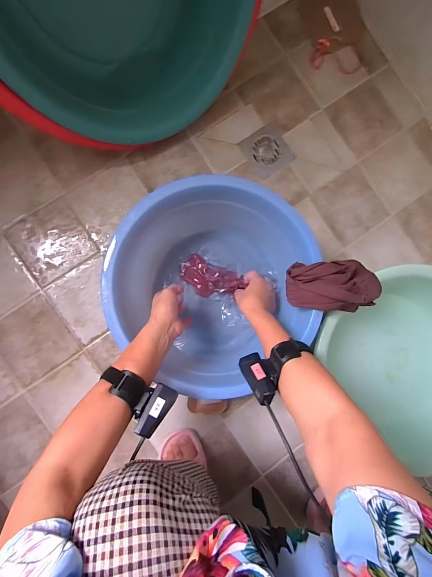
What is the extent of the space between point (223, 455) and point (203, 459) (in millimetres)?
51

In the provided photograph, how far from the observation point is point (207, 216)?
576 millimetres

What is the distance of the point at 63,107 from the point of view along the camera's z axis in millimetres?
507

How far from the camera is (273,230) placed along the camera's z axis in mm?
543

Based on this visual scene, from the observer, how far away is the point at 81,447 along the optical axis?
0.309m

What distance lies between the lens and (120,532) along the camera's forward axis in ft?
0.735

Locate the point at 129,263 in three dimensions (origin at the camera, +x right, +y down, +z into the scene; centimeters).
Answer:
(-14.9, -4.3, 48.0)

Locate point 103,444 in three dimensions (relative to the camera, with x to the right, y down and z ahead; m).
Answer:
(-0.132, 0.184, 0.324)

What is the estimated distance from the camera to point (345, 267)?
473mm

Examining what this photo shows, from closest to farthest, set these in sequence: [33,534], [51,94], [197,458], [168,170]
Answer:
[33,534] < [51,94] < [197,458] < [168,170]

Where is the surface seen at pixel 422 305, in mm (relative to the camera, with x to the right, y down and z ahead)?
(436, 37, 586)

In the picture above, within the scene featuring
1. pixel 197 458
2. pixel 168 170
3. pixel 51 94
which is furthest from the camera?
pixel 168 170

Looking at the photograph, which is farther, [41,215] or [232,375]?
[41,215]

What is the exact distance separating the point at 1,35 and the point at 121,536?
0.631 meters

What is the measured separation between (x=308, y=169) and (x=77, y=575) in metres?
0.740

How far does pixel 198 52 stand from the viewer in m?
0.594

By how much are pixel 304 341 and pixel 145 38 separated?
0.690 m

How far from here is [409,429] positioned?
59.6 centimetres

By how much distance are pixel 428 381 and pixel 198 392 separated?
51.4 centimetres

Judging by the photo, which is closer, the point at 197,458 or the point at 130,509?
the point at 130,509

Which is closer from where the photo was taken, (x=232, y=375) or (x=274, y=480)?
(x=232, y=375)

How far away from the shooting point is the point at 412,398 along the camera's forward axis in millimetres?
607

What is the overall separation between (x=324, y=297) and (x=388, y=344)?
295 millimetres
